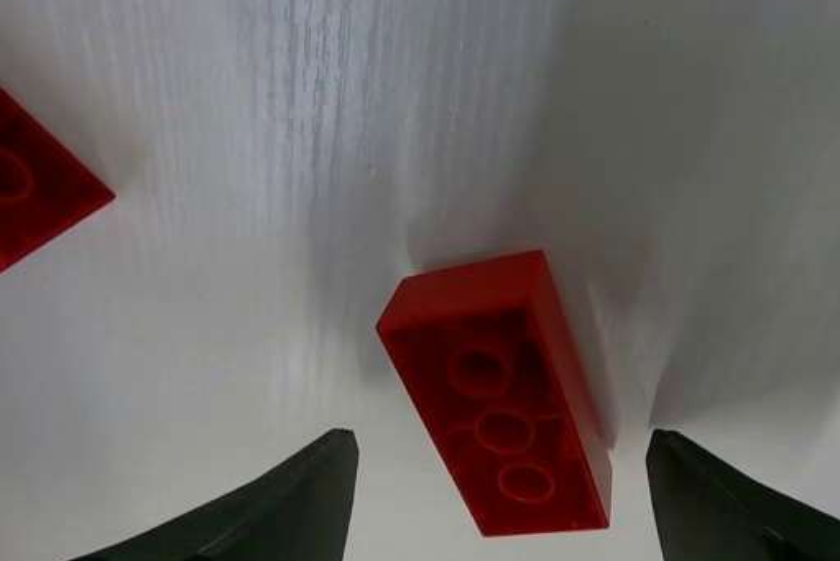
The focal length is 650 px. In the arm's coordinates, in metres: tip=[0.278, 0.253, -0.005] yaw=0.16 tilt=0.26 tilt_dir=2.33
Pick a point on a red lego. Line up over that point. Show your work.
Red lego: at (500, 394)
Spot straight below the gripper: (499, 444)
Gap right in the image ≈ 0.001 m
Gap up in the image ≈ 0.021 m
Image right, in the arm's axes = (cos(yaw), sin(yaw)) = (cos(0.16), sin(0.16)) = (0.987, 0.159)
Image up, in the arm's axes = (-sin(yaw), cos(yaw)) = (-0.159, 0.987)
Move = gap right × image right + gap up × image up = 0.001 × (0.987, 0.159) + 0.021 × (-0.159, 0.987) = (-0.002, 0.021) m
New position = tip + move = (0.278, 0.253) + (-0.002, 0.021) = (0.276, 0.274) m
Length of the move = √((-0.002)² + 0.021²) = 0.021 m
Already lined up (within 0.02 m)? 0.021 ≥ 0.02, so no
